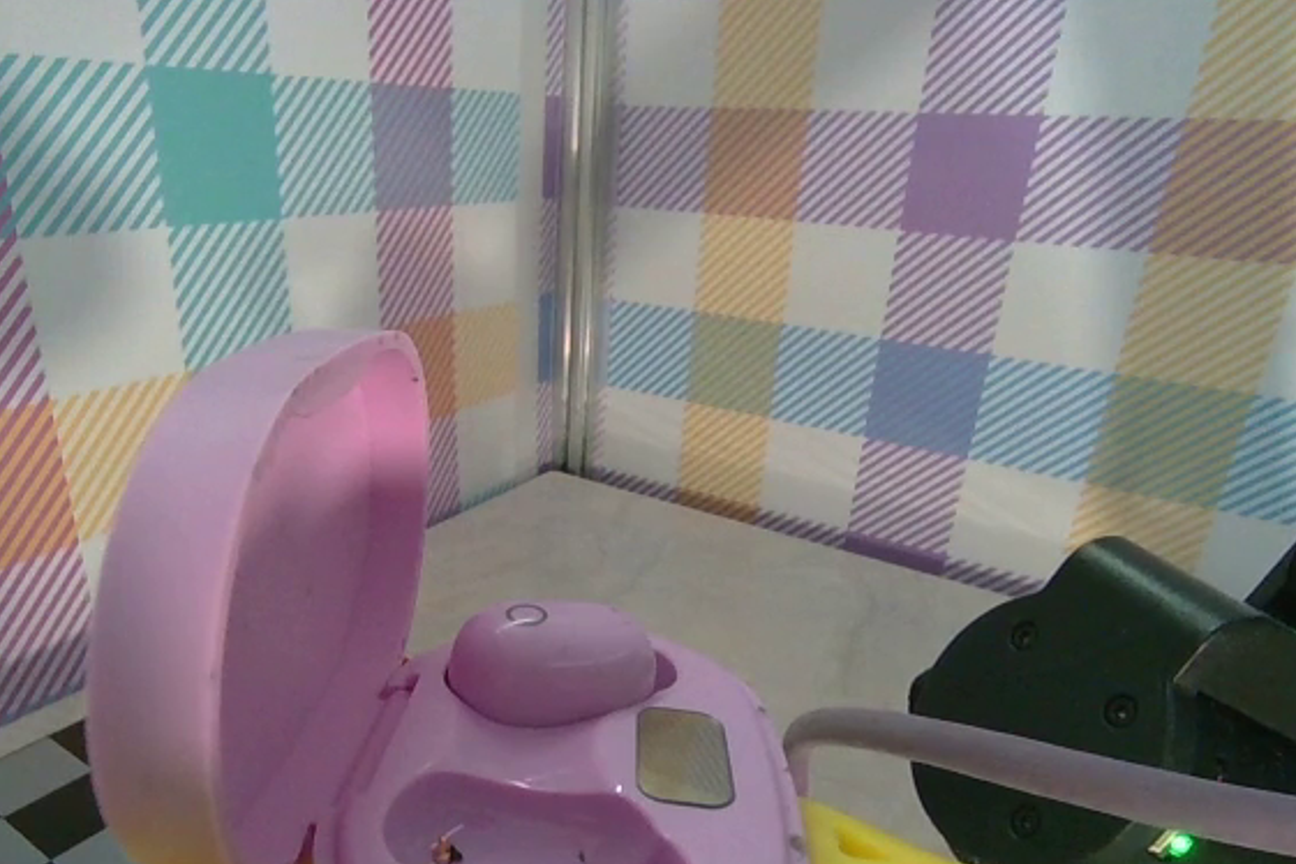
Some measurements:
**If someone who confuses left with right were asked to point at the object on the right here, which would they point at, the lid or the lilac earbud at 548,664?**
the lid

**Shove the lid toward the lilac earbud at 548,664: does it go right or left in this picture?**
right

